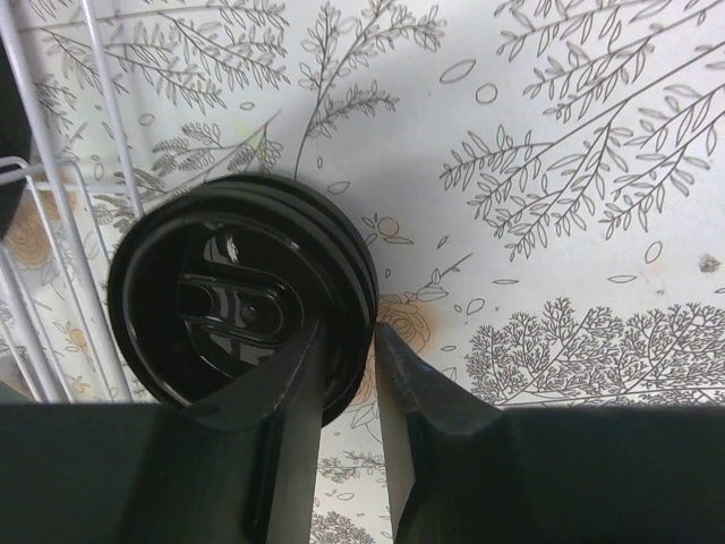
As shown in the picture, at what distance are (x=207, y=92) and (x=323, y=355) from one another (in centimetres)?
10.8

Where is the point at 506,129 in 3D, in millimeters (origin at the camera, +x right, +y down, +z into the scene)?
(48, -46, 138)

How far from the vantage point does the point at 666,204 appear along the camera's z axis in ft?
0.435

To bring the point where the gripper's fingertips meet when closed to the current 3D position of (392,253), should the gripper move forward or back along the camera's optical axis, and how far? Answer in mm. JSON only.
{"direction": "forward", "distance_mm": 19}

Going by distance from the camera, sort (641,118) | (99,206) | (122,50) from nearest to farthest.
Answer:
(641,118) → (122,50) → (99,206)

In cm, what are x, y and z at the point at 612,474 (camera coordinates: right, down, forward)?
(1.8, 1.3, 3.0)

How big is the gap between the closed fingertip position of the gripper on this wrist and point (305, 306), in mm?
18

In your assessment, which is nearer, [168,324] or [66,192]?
[168,324]

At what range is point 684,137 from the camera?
0.124 meters

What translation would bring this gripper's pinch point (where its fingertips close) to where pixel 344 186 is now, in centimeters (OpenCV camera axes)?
(-0.2, -5.1, 1.4)

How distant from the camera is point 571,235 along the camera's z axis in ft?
0.476

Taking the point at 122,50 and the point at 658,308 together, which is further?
the point at 122,50

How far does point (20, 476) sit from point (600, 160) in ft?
0.494

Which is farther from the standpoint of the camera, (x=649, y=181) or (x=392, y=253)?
(x=392, y=253)

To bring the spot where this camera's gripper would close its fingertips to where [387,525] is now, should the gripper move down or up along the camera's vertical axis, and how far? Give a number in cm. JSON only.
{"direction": "down", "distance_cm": 2.3}

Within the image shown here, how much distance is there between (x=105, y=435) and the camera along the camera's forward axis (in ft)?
0.104

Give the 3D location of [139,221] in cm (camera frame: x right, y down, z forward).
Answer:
(-6.9, -1.7, 14.2)

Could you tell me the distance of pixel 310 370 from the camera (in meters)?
0.097

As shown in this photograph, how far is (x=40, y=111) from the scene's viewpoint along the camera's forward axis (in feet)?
0.613

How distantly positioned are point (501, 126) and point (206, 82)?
0.106 meters

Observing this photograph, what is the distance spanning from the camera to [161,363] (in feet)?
0.529

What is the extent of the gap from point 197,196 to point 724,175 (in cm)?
15.3

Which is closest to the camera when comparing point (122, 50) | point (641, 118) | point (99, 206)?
point (641, 118)

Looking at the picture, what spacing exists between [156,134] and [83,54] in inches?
1.64

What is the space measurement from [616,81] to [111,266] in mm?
165

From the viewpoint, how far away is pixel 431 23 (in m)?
0.132

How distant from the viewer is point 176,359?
6.54 inches
